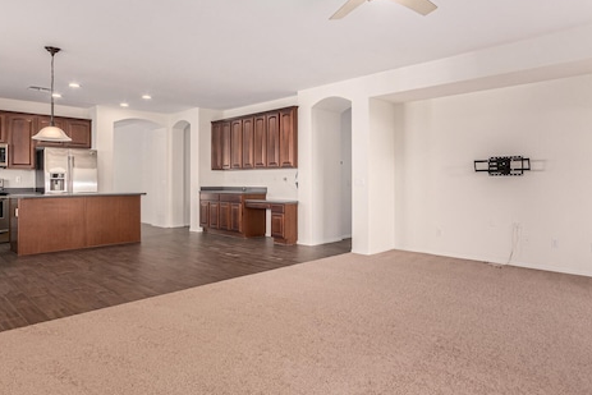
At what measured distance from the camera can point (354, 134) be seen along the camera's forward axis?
6.27 meters

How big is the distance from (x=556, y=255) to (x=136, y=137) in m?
10.2

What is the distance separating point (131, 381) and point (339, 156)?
575 cm

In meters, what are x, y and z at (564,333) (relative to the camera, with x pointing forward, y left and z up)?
(3.00, -2.05, -1.03)

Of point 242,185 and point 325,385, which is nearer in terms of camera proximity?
point 325,385

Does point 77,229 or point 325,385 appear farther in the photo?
point 77,229

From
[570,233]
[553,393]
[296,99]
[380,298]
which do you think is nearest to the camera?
[553,393]

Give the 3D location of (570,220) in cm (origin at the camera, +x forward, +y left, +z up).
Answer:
(481, -343, -28)

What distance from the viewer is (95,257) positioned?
19.8 feet

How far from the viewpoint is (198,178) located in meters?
9.16

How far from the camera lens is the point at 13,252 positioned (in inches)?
256

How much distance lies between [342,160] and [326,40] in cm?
369

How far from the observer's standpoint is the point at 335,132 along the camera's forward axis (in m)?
7.43

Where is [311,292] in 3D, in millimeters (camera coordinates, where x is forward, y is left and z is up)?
(4152, -165, -969)

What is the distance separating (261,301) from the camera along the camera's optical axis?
3.86 m

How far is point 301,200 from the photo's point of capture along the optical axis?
23.6ft

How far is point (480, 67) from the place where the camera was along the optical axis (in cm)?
472

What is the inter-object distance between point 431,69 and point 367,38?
1.28m

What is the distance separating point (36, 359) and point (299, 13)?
3450 mm

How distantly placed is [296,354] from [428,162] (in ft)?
14.2

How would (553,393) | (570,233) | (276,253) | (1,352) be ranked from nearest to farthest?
(553,393), (1,352), (570,233), (276,253)

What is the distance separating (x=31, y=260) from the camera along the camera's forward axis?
5885 mm

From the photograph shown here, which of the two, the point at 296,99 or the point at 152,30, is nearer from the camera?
the point at 152,30
